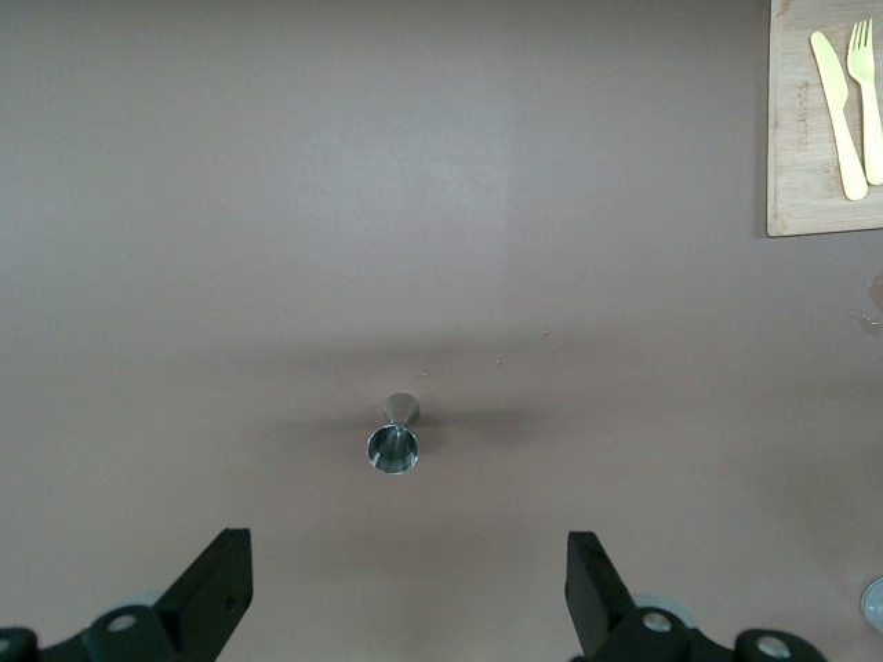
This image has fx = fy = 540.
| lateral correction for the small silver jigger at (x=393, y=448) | 0.04 metres left |
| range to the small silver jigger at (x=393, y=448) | 0.51 metres |
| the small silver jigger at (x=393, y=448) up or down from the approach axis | down |
